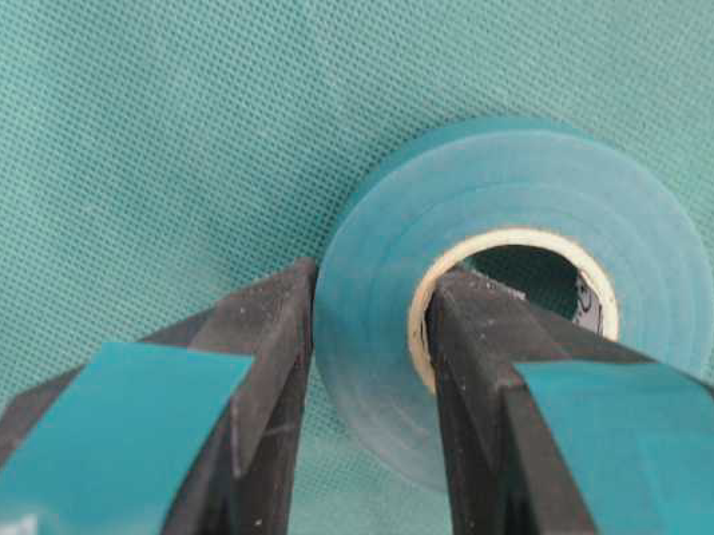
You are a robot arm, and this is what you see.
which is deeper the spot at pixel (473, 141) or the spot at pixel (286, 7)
The spot at pixel (286, 7).

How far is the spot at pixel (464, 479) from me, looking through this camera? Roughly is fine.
About 12 cm.

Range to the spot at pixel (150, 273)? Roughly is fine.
About 17 cm.

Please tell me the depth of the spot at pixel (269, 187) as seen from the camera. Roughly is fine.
About 17 cm.

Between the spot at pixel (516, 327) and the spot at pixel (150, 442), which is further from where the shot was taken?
The spot at pixel (516, 327).

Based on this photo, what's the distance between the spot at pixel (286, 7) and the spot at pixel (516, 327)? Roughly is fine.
About 8 cm.

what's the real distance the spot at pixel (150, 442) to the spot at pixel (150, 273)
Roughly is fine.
About 9 cm.

